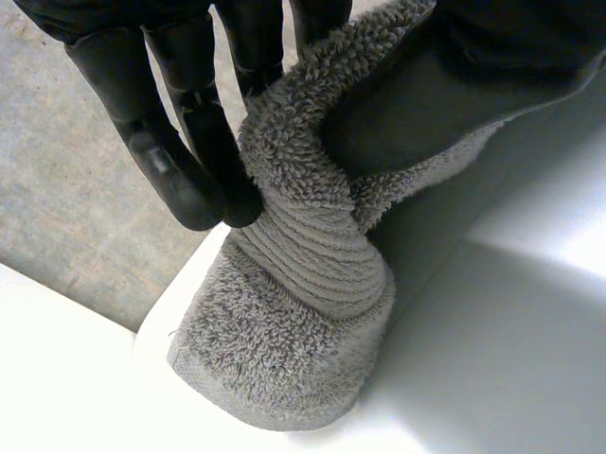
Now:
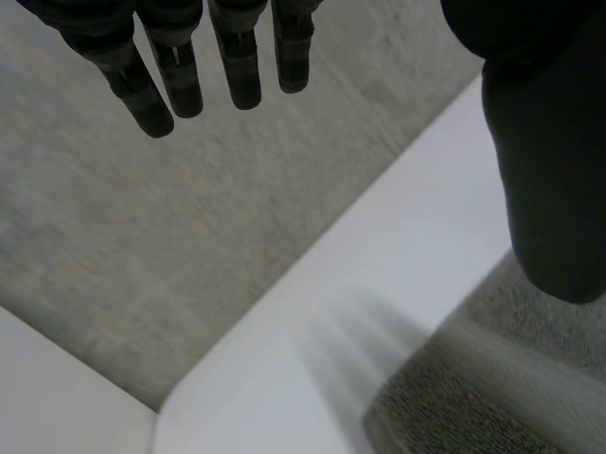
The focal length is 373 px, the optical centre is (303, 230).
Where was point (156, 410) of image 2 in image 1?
[136, 332]
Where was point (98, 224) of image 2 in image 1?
[59, 180]
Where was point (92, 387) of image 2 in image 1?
[76, 313]
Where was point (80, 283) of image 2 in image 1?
[53, 231]
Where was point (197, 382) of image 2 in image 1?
[164, 302]
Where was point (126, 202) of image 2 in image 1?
[80, 158]
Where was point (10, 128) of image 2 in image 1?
out of view
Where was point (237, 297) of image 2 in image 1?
[191, 231]
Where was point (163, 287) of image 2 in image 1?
[125, 228]
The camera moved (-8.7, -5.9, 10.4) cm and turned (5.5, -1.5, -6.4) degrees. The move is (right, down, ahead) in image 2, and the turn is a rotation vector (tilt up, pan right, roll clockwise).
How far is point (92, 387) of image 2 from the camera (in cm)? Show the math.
Same point in image 1: (76, 313)
Lens distortion: small
Without the rotation = (76, 313) rotated by (-5.5, 1.5, 6.4) degrees = (74, 324)
Parallax in y = 324 - 387 = -63 px
Pixels from centre = 324 - 230 = 94 px
Depth = (focal length * move down - pixels from centre * move ahead) / parallax = (373 * (-5.9) - 94 * 10.4) / (-63) = (-2200.7 - 977.6) / (-63) = -3178.3 / (-63) = 50.4 cm
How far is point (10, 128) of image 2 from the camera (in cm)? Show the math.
Same point in image 1: out of view, so can't triangulate
Depth ≈ 46.8 cm
